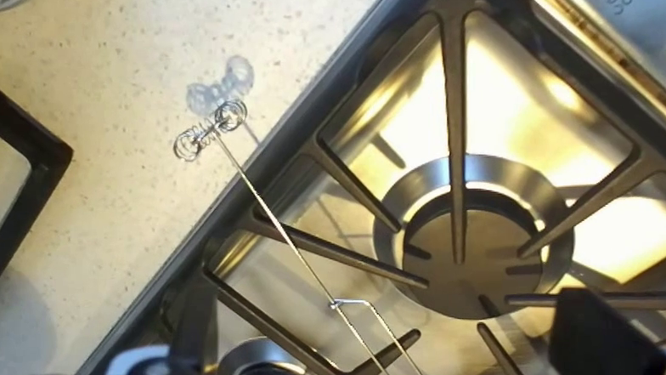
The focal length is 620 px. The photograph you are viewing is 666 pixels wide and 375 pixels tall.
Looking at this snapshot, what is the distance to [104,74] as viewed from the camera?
16.56 inches

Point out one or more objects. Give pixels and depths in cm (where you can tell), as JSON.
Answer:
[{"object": "masher", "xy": [296, 248]}, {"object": "stove", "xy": [455, 115], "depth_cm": 34.5}]

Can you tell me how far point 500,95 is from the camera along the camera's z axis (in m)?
0.390

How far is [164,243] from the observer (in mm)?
474

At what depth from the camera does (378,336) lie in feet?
1.558

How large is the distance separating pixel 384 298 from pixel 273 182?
0.448 ft

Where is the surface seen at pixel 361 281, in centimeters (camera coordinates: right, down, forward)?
(2.0, 6.9, 45.8)

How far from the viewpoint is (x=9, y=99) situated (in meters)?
0.443

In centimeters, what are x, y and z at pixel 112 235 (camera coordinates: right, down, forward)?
(-17.6, 3.8, 48.2)

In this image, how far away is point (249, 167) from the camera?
1.393 ft

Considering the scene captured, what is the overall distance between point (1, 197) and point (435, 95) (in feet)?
1.146

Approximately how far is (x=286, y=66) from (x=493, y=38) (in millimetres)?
121

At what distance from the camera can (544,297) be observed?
0.417 metres

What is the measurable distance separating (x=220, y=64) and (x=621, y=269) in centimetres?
29.5

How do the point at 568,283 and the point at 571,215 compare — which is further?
the point at 568,283

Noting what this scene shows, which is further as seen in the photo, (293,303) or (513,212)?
(293,303)

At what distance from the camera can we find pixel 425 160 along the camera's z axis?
433 mm
